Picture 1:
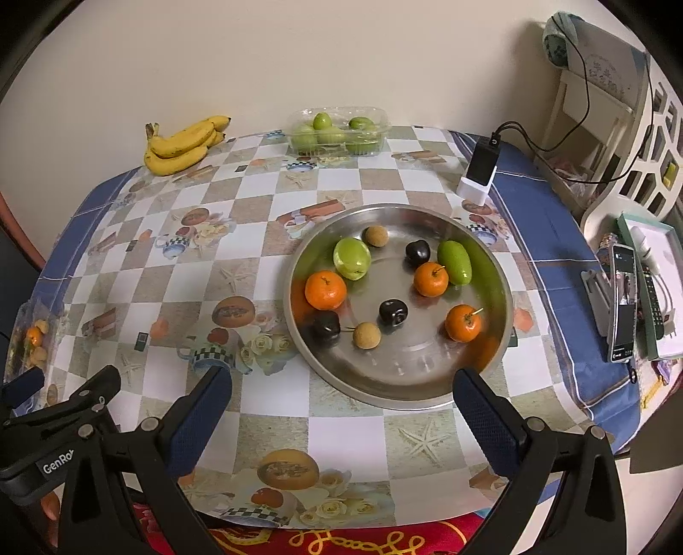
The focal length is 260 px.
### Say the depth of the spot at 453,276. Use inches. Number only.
10.4

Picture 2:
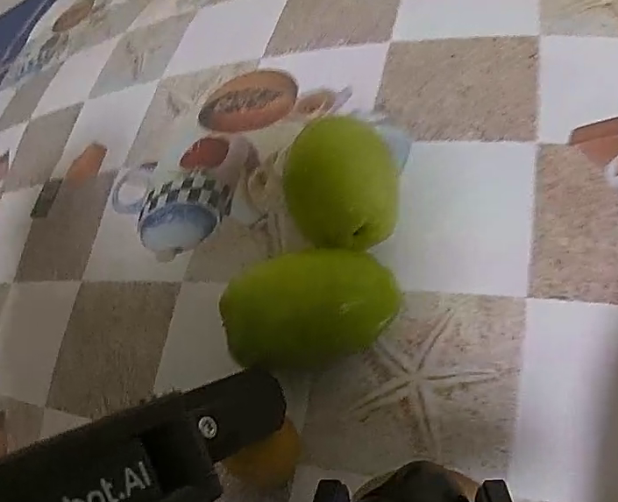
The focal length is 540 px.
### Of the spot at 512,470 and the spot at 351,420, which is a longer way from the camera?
spot at 351,420

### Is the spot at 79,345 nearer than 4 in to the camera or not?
No.

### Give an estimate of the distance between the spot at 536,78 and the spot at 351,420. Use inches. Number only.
5.9

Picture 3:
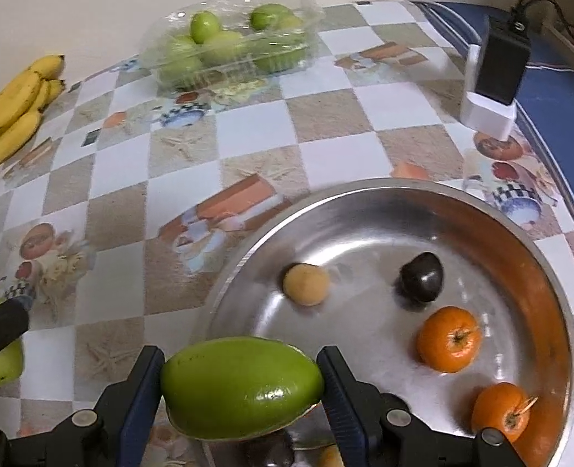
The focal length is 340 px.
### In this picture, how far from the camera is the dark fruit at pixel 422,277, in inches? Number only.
7.4

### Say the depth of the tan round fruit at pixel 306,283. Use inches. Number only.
7.8

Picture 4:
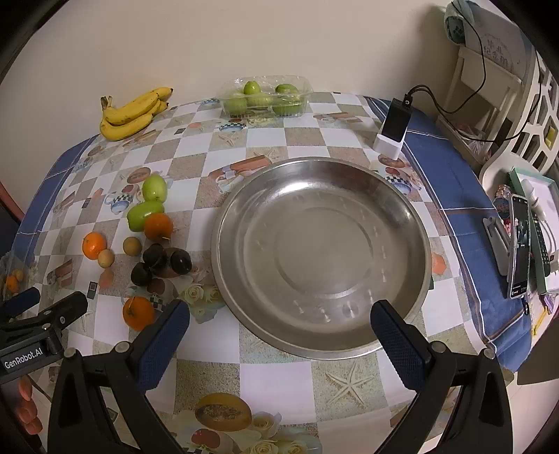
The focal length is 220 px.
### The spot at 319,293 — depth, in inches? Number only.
8.4

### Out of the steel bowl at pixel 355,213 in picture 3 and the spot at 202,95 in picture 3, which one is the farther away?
spot at 202,95 in picture 3

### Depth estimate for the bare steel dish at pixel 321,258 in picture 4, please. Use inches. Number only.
9.1

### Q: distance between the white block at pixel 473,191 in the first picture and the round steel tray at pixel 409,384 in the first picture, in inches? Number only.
12.0

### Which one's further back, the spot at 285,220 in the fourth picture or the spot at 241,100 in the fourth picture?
spot at 241,100 in the fourth picture

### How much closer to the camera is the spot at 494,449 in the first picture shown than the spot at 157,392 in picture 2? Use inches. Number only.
5.2

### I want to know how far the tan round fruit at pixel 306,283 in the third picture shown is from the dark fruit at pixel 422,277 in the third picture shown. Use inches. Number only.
2.8

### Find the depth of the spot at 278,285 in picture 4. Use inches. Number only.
8.5

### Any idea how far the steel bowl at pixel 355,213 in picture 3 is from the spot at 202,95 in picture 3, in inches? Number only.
8.5

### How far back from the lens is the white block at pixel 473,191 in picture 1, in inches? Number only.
13.6

